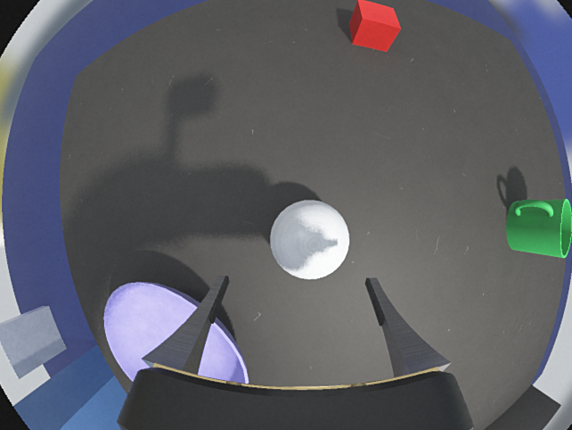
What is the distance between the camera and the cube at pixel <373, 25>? Depth: 16.8 cm.
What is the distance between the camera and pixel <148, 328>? Depth: 20.7 cm.
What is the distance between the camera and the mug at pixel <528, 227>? Depth: 15.9 cm.
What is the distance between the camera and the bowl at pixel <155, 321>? Depth: 20.8 cm.
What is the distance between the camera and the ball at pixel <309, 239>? Depth: 14.5 cm.
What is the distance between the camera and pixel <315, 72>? Depth: 21.2 cm.
